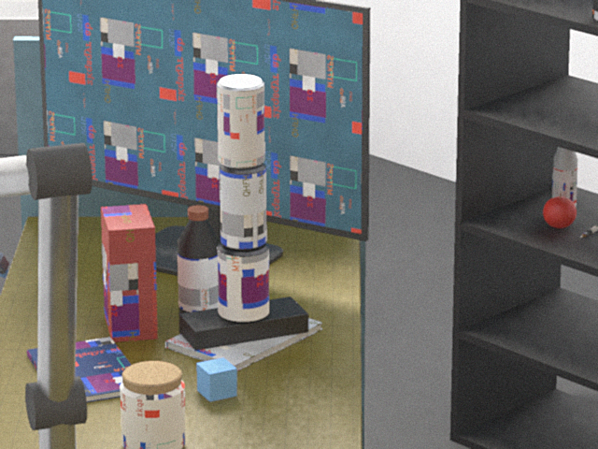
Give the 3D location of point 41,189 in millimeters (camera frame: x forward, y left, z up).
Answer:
(2714, 286, 39)

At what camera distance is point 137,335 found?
3.57 meters

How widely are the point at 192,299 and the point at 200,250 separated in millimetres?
81

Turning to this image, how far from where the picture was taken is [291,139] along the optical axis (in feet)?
12.19

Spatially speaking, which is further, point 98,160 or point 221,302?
point 98,160

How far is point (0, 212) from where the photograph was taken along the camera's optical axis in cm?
593.4

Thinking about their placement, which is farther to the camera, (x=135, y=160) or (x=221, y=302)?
(x=135, y=160)

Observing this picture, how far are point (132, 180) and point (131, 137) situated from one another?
71mm

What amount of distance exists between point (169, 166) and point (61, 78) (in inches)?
9.11

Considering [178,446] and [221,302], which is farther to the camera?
[221,302]

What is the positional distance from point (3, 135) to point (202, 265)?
2.78 metres

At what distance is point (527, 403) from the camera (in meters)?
4.88

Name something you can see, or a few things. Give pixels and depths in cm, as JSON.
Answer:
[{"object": "can", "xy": [243, 284], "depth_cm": 350.4}, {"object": "box", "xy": [129, 272], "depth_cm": 353.4}]

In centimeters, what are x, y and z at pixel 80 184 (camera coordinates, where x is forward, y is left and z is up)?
(272.7, 24.4, 4.4)

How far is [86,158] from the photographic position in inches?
107.30

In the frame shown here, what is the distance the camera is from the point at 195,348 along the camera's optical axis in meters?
3.51

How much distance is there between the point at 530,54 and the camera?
4607 mm

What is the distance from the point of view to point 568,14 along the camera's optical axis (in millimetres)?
4304
